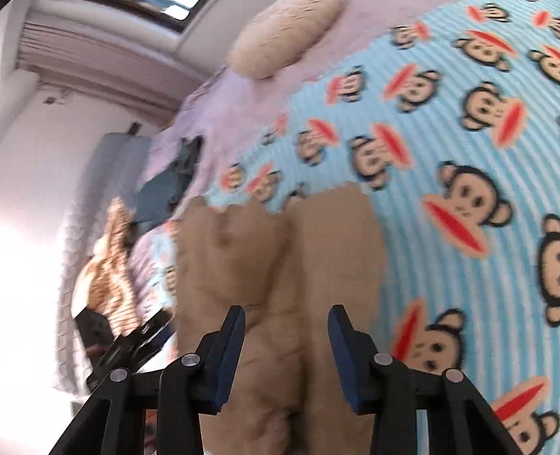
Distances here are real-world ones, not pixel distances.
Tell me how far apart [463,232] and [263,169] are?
0.326 m

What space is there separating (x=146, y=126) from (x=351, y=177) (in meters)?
2.198

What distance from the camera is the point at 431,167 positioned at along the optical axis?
0.198 meters

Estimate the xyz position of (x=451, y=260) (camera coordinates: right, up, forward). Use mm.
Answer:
(137, -24, 164)

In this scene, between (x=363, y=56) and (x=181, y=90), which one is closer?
(x=363, y=56)

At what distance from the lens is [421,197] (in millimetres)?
199

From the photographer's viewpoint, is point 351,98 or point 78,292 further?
point 78,292

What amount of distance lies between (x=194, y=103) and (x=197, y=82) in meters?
0.535

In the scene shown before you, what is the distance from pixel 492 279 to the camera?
133mm

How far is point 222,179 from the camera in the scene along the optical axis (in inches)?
20.07

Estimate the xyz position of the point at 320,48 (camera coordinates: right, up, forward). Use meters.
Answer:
(0.082, 0.384, 0.425)

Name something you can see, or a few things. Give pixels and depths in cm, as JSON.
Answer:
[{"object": "blanket", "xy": [474, 143], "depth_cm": 16.7}]

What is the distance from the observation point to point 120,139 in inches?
55.97

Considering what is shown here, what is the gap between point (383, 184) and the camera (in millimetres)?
235

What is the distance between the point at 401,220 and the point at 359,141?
11.7cm

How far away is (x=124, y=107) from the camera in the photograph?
1709 millimetres

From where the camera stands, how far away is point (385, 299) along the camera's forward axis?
0.197m

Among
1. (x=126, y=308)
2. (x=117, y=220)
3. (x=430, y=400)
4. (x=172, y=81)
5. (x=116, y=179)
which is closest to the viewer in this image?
(x=430, y=400)
